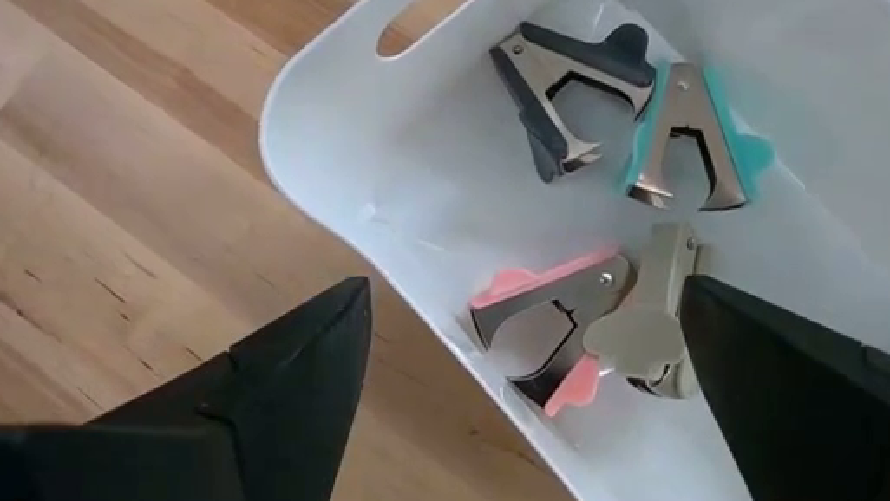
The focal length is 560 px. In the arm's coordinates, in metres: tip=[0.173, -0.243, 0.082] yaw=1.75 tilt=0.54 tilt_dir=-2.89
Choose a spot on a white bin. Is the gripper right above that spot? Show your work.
White bin: at (875, 241)
Spot straight below the gripper: (525, 297)
Error right in the picture ~ 0.119 m
Error up in the picture ~ 0.019 m
Picture right, in the arm's axes = (cos(yaw), sin(yaw)) = (cos(1.75), sin(1.75)) = (-0.178, 0.984)
Picture up, in the arm's axes = (-sin(yaw), cos(yaw)) = (-0.984, -0.178)
Move = error right * picture right + error up * picture up = 0.119 * (-0.178, 0.984) + 0.019 * (-0.984, -0.178) = (-0.040, 0.114) m
New position = tip + move = (0.173, -0.243) + (-0.040, 0.114) = (0.133, -0.129) m
Length of the move = sqrt((-0.040)**2 + 0.114**2) = 0.121 m
Lined up (within 0.02 m)? 0.121 >= 0.02, so no
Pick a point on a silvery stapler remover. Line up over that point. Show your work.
Silvery stapler remover: at (538, 56)
Spot straight below the gripper: (525, 297)
Error right in the picture ~ 0.006 m
Error up in the picture ~ 0.082 m
Picture right, in the arm's axes = (cos(yaw), sin(yaw)) = (cos(1.75), sin(1.75)) = (-0.178, 0.984)
Picture up, in the arm's axes = (-sin(yaw), cos(yaw)) = (-0.984, -0.178)
Move = error right * picture right + error up * picture up = 0.006 * (-0.178, 0.984) + 0.082 * (-0.984, -0.178) = (-0.082, -0.009) m
New position = tip + move = (0.173, -0.243) + (-0.082, -0.009) = (0.091, -0.252) m
Length of the move = sqrt((-0.082)**2 + (-0.009)**2) = 0.082 m
Lined up before the move (within 0.02 m)? 0.082 >= 0.02, so no
